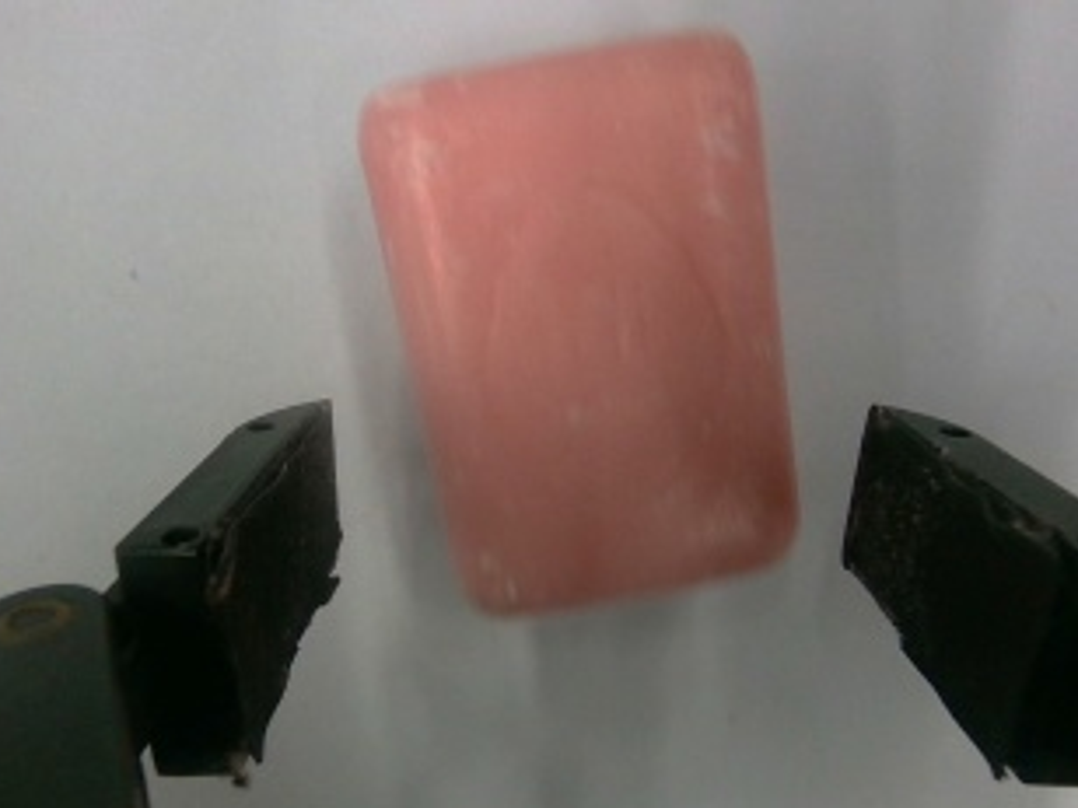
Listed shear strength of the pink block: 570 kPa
Q1. What is the longest measurement of the pink soap bar located at [586, 316], in cm? Roughly is fine.
A1. 8 cm

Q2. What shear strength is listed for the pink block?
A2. The pink block's listed shear strength is 570 kPa.

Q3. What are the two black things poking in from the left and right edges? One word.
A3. Gripper

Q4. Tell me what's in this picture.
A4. A pinkish rounded rectangular block lies on a pale surface between two black gripper fingers.

Q5. To grasp the pink soap bar located at [586, 316], what opening width is needed, in cm? Roughly is fine.
A5. 5 cm

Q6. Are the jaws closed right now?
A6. No, they're open.

